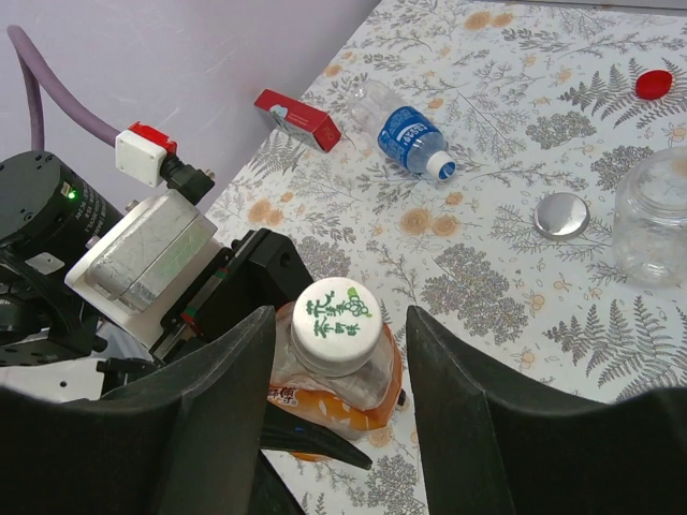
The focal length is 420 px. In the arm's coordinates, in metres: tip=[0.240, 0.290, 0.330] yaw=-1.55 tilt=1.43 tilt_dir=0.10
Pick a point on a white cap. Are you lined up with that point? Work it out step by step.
White cap: at (337, 313)
Going straight down, the gripper lands at: (339, 316)
Error right in the image ≈ 0.005 m
Error up in the image ≈ -0.004 m
Image right, in the arm's axes = (cos(yaw), sin(yaw)) = (cos(-1.55), sin(-1.55)) = (0.021, -1.000)
Image up, in the arm's axes = (-sin(yaw), cos(yaw)) = (1.000, 0.021)
Move = error right × image right + error up × image up = 0.005 × (0.021, -1.000) + (-0.004) × (1.000, 0.021) = (-0.004, -0.005) m
Target = tip + move = (0.240, 0.290) + (-0.004, -0.005) = (0.236, 0.285) m
Length of the move = √((-0.004)² + (-0.005)²) = 0.006 m
Lined up (within 0.02 m)? 0.006 < 0.02, so yes
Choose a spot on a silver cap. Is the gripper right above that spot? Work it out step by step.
Silver cap: at (561, 214)
Going straight down, the gripper lands at: (339, 316)
Error right in the image ≈ 0.098 m
Error up in the image ≈ 0.212 m
Image right, in the arm's axes = (cos(yaw), sin(yaw)) = (cos(-1.55), sin(-1.55)) = (0.021, -1.000)
Image up, in the arm's axes = (-sin(yaw), cos(yaw)) = (1.000, 0.021)
Move = error right × image right + error up × image up = 0.098 × (0.021, -1.000) + 0.212 × (1.000, 0.021) = (0.214, -0.094) m
Target = tip + move = (0.240, 0.290) + (0.214, -0.094) = (0.454, 0.196) m
Length of the move = √(0.214² + (-0.094)²) = 0.234 m
Lined up (within 0.02 m)? 0.234 ≥ 0.02, so no
